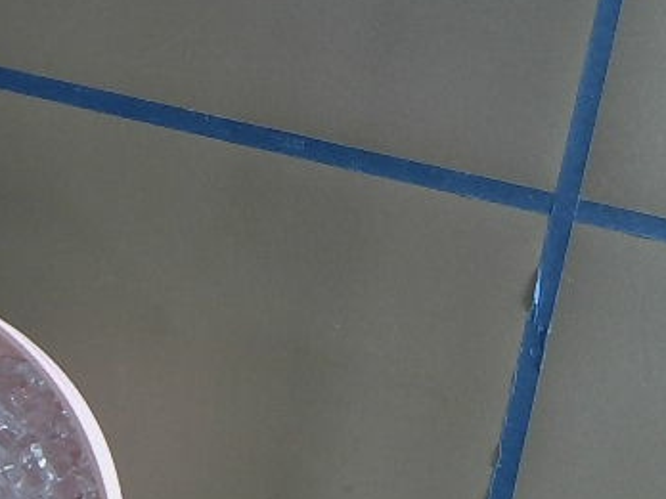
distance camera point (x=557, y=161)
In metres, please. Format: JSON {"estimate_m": 0.388}
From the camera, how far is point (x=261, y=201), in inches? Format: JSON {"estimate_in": 15.3}
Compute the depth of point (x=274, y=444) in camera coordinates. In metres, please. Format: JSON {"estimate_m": 0.380}
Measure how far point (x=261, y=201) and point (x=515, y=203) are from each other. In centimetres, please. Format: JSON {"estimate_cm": 11.1}
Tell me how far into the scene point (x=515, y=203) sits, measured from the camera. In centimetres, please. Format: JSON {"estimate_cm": 38.7}
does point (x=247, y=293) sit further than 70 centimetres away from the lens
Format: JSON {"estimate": false}
